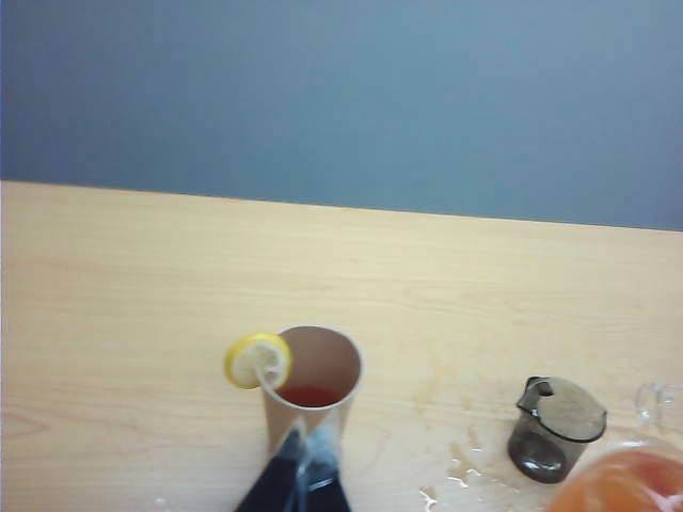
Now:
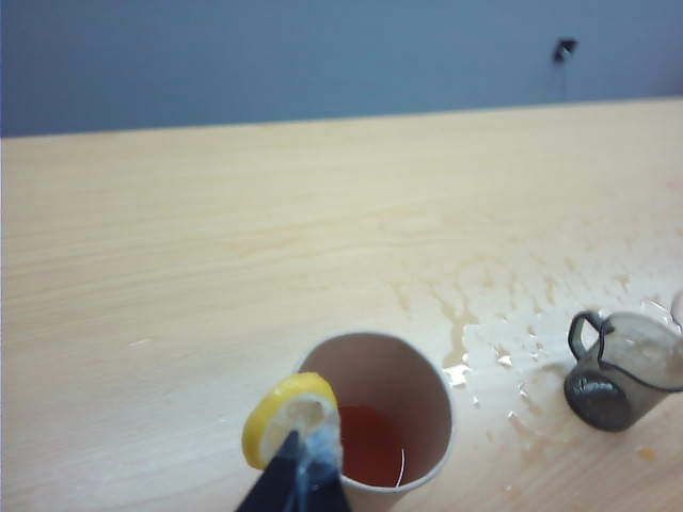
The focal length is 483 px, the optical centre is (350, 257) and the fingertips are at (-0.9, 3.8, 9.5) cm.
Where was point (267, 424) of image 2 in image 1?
[238, 352]
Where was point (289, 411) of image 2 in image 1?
[255, 351]
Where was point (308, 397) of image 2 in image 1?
[269, 346]
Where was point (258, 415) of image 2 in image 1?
[235, 346]
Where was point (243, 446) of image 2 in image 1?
[224, 364]
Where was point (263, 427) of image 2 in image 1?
[235, 353]
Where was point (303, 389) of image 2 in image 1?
[266, 341]
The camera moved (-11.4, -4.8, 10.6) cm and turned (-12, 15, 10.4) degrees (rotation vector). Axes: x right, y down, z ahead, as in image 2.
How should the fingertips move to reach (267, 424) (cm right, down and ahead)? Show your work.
In image 1: (238, 352)
Lens distortion: small
With the camera's turn undone = (238, 352) rotated by (12, -15, -10.4) degrees = (110, 286)
Shift in x = 110 - 267 = -157 px
Pixels from centre = 110 - 350 = -240 px
Depth = (focal length * move right - pixels from centre * move ahead) / shift = (483 * (-11.4) - (-240) * 10.6) / (-157) = (-5506.2 - (-2544)) / (-157) = -2962.2 / (-157) = 18.9 cm
Right of the camera = (x - centre x) * depth / focal length = (267 - 350) * 18.9 / 483 = -3.2 cm
Down from the camera = (y - centre y) * depth / focal length = (424 - 257) * 18.9 / 483 = 6.5 cm
Offset = (right, down, depth) - fingertips = (-3.2, 6.5, 18.9) - (-0.9, 3.8, 9.5) = (-2.3, 2.7, 9.4) cm
Is that point where the fingertips would close? no
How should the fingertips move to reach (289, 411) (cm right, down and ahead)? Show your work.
In image 1: (255, 351)
Lens distortion: small
With the camera's turn undone = (255, 351) rotated by (12, -15, -10.4) degrees = (129, 281)
Shift in x = 129 - 289 = -160 px
Pixels from centre = 129 - 350 = -221 px
Depth = (focal length * move right - pixels from centre * move ahead) / shift = (483 * (-11.4) - (-221) * 10.6) / (-160) = (-5506.2 - (-2342.6)) / (-160) = -3163.6 / (-160) = 19.8 cm
Right of the camera = (x - centre x) * depth / focal length = (289 - 350) * 19.8 / 483 = -2.5 cm
Down from the camera = (y - centre y) * depth / focal length = (411 - 257) * 19.8 / 483 = 6.3 cm
Offset = (right, down, depth) - fingertips = (-2.5, 6.3, 19.8) - (-0.9, 3.8, 9.5) = (-1.6, 2.5, 10.3) cm
Is that point where the fingertips would close? no
